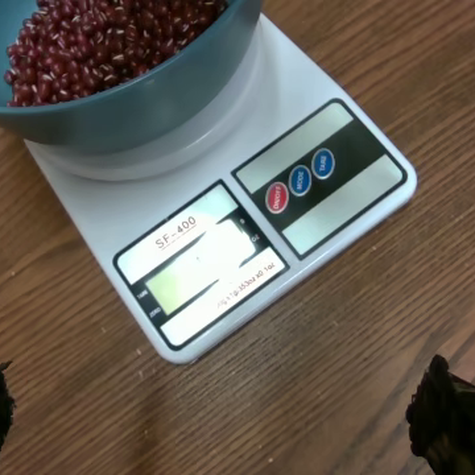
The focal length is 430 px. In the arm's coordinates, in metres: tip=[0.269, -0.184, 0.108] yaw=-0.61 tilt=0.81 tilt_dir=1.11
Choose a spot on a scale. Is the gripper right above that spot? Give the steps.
Scale: pixel (231, 251)
Spot straight below the gripper: (255, 391)
Gap right in the picture ~ -0.009 m
Gap up in the picture ~ 0.063 m
Picture right, in the arm's axes = (cos(yaw), sin(yaw)) = (cos(-0.61), sin(-0.61)) = (0.820, -0.573)
Picture up, in the arm's axes = (-sin(yaw), cos(yaw)) = (0.573, 0.820)
Move = gap right * picture right + gap up * picture up = -0.009 * (0.820, -0.573) + 0.063 * (0.573, 0.820) = (0.029, 0.057) m
New position = tip + move = (0.269, -0.184) + (0.029, 0.057) = (0.298, -0.127) m
Distance to move = sqrt(0.029**2 + 0.057**2) = 0.064 m
Lined up (within 0.02 m)? 0.064 >= 0.02, so no
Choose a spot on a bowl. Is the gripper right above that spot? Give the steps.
Bowl: pixel (100, 120)
Spot straight below the gripper: (255, 391)
Gap right in the picture ~ -0.047 m
Gap up in the picture ~ 0.092 m
Picture right, in the arm's axes = (cos(yaw), sin(yaw)) = (cos(-0.61), sin(-0.61)) = (0.820, -0.573)
Picture up, in the arm's axes = (-sin(yaw), cos(yaw)) = (0.573, 0.820)
Move = gap right * picture right + gap up * picture up = -0.047 * (0.820, -0.573) + 0.092 * (0.573, 0.820) = (0.014, 0.102) m
New position = tip + move = (0.269, -0.184) + (0.014, 0.102) = (0.283, -0.082) m
Distance to move = sqrt(0.014**2 + 0.102**2) = 0.103 m
Lined up (within 0.02 m)? 0.103 >= 0.02, so no
